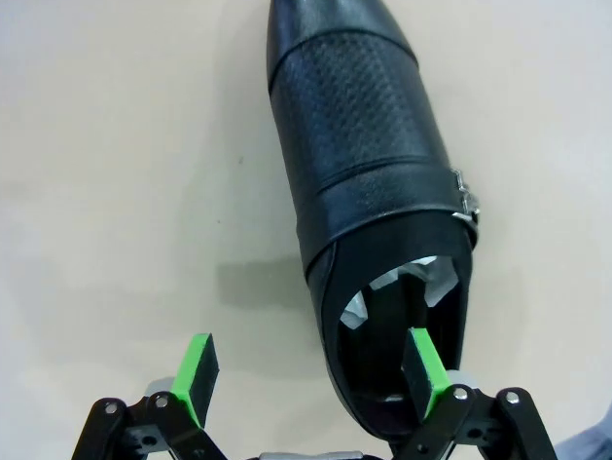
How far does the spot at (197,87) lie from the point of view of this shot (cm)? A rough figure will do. 20 cm
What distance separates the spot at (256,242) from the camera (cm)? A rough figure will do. 22 cm
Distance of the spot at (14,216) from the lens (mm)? 207 mm
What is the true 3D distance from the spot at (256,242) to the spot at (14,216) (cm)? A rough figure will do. 20 cm
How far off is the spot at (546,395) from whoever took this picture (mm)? 255 mm
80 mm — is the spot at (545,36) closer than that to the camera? no
